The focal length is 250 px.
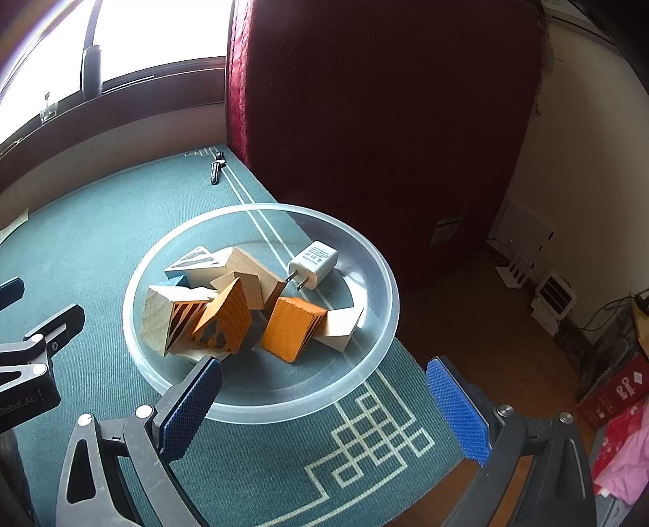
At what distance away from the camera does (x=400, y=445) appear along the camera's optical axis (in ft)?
0.444

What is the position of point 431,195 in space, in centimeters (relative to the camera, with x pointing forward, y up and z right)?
(82.2, 33.3, 38.8)

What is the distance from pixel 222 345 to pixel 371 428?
0.112 meters

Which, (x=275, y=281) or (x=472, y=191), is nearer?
(x=275, y=281)

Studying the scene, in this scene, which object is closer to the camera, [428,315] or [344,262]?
[344,262]

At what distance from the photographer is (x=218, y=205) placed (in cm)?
31.9

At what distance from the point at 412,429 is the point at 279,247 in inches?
8.44

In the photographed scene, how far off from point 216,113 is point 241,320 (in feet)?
2.175

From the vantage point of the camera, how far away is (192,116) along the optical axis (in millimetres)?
488

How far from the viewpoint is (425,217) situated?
883 millimetres

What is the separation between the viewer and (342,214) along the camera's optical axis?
2.138 feet

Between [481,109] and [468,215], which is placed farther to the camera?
[468,215]

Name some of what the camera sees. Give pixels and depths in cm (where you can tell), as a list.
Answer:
- red curtain [365,101]: 46.3 cm
- clear plastic bowl [377,260]
- green table mat [102,243]
- white plug adapter [314,264]: 21.7 cm

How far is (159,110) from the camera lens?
0.425 metres

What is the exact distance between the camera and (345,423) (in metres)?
0.146

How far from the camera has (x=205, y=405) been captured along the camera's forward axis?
0.283 ft

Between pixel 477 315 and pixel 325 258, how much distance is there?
1.229 metres

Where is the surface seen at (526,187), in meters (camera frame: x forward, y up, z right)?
(1.184, 0.658, 1.347)
